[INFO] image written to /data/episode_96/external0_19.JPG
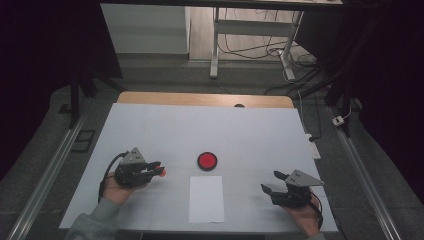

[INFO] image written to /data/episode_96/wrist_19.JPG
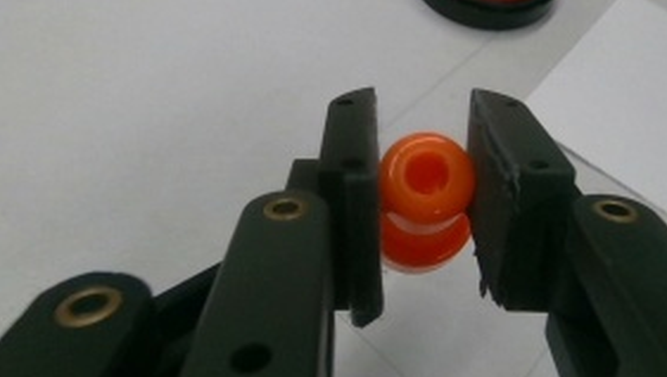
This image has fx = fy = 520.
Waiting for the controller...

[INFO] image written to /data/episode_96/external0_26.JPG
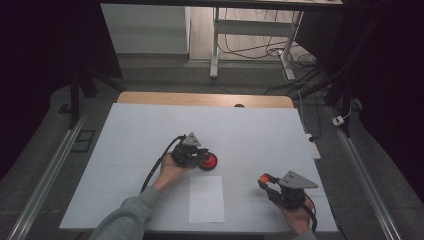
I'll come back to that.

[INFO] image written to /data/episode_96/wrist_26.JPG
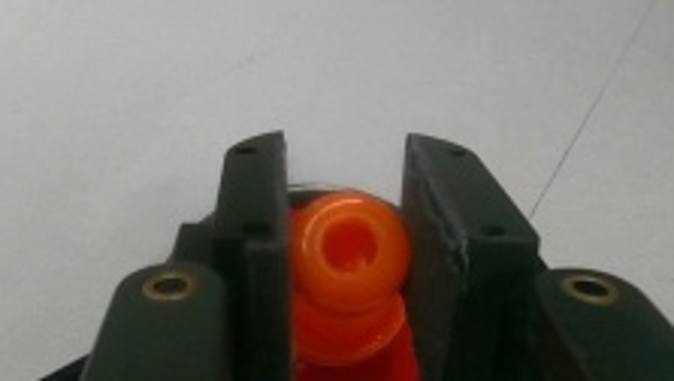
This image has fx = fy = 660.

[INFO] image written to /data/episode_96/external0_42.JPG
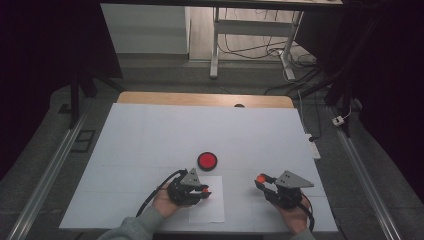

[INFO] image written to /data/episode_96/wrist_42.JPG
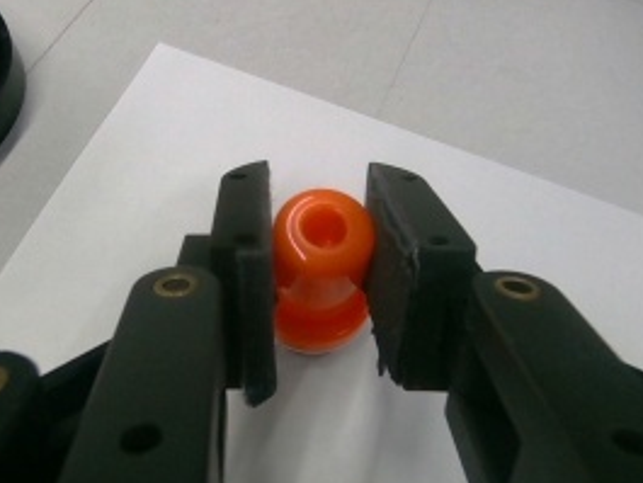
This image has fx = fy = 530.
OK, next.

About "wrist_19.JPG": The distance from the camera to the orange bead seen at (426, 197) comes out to 103 mm.
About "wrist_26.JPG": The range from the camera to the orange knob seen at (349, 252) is 102 mm.
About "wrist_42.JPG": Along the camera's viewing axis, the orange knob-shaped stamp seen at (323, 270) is 96 mm out.
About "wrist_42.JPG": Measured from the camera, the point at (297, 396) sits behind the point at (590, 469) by 63 mm.
